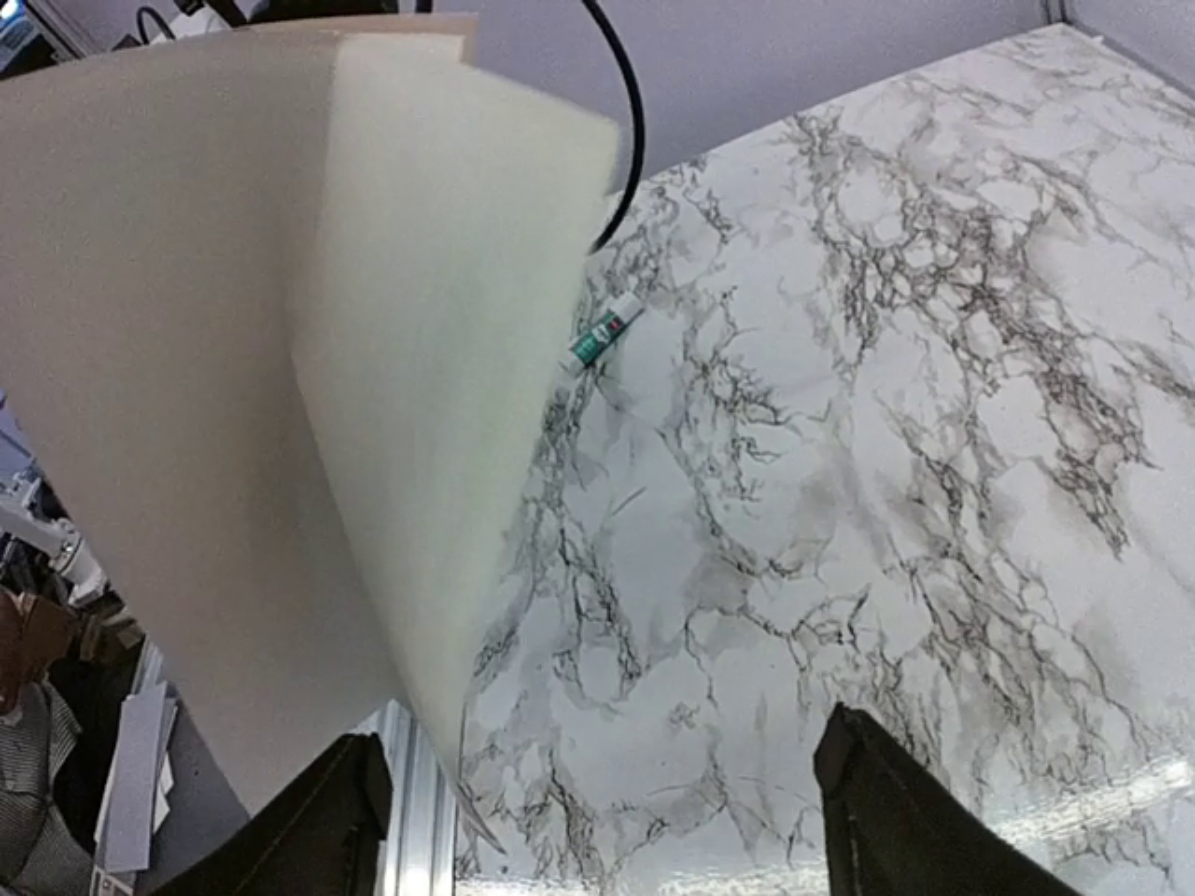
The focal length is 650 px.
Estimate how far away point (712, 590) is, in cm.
34.7
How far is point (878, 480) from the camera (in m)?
0.330
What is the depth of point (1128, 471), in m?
0.248
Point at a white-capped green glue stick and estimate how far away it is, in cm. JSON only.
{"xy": [624, 308], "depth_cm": 52.3}
